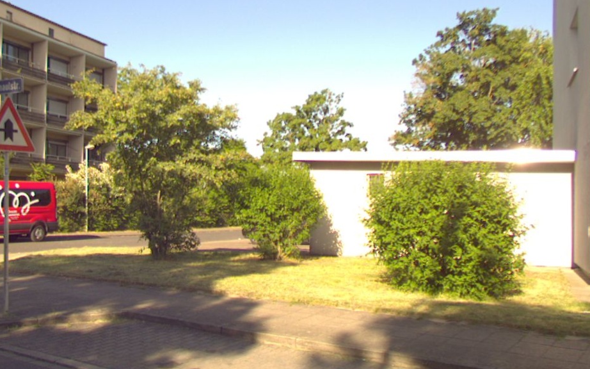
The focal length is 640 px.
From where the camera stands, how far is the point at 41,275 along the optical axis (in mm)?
12102

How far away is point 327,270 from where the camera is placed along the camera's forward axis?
543 inches

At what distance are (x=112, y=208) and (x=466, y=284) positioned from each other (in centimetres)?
2793

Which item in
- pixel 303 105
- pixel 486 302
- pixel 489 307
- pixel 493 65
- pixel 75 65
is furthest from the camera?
pixel 303 105

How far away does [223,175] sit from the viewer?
1406 centimetres

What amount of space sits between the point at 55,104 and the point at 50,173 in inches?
214

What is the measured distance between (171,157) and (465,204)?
6924mm

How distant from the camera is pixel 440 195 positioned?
10.3 meters

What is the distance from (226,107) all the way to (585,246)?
25.9ft

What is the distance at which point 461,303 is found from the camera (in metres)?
9.59

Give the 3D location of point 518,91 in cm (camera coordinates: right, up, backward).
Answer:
(1257, 519, -4020)

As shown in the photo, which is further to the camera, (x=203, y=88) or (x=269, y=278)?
(x=203, y=88)

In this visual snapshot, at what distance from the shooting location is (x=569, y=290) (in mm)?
12023

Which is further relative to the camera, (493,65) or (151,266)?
(493,65)

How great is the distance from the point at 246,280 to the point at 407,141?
35.7 meters

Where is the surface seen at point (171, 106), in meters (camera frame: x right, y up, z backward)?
(-2.80, 1.72, -14.16)

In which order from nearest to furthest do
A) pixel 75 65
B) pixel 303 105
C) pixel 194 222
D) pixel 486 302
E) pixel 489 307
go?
pixel 489 307
pixel 486 302
pixel 194 222
pixel 75 65
pixel 303 105

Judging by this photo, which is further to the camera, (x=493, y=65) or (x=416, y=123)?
(x=493, y=65)

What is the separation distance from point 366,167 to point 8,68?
27065 mm

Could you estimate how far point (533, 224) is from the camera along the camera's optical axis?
10224 mm

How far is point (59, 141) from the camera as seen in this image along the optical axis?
138 ft

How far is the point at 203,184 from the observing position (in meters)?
14.6

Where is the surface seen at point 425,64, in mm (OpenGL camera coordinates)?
(8629, 8009, -46323)
